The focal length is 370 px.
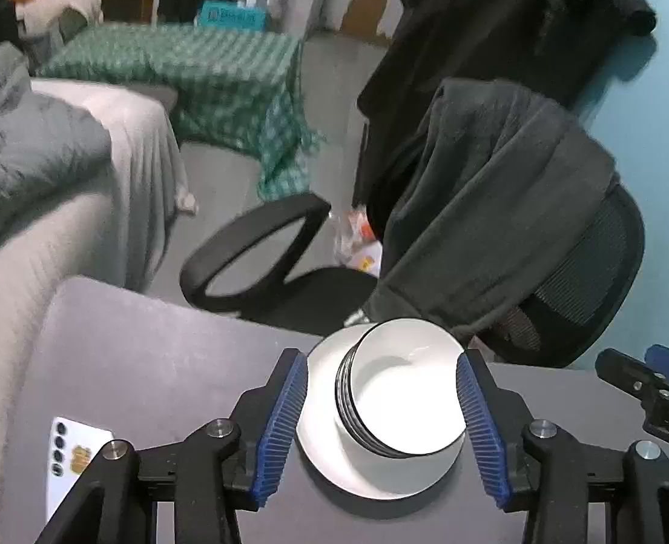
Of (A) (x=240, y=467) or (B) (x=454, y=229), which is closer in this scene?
(A) (x=240, y=467)

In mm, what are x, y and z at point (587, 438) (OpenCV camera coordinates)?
(329, 229, 376)

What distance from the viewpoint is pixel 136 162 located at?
829 mm

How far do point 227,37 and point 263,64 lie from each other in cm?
28.0

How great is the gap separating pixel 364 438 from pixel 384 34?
2701mm

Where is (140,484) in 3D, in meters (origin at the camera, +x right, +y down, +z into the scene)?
(-0.049, 0.052, 0.072)

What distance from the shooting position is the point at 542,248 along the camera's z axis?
0.47 m

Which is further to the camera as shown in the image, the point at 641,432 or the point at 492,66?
the point at 492,66

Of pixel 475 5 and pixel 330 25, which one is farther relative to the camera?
pixel 330 25

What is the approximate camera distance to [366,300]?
67.1cm

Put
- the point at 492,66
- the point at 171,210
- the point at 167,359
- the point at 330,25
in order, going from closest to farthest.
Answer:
the point at 167,359 < the point at 492,66 < the point at 171,210 < the point at 330,25

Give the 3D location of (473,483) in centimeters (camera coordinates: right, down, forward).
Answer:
(14.0, 22.5, 32.7)

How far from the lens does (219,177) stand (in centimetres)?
131.5

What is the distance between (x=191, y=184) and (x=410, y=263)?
97.5 centimetres

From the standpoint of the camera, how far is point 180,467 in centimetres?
7.1

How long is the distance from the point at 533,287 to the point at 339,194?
1.01 metres

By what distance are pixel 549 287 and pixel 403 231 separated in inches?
9.93

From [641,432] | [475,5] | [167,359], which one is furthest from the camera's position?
[475,5]

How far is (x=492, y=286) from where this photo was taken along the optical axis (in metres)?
0.54

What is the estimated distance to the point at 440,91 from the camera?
1.520ft

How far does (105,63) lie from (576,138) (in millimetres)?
1489

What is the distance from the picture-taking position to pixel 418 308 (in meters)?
0.63

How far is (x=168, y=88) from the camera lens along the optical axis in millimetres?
1140
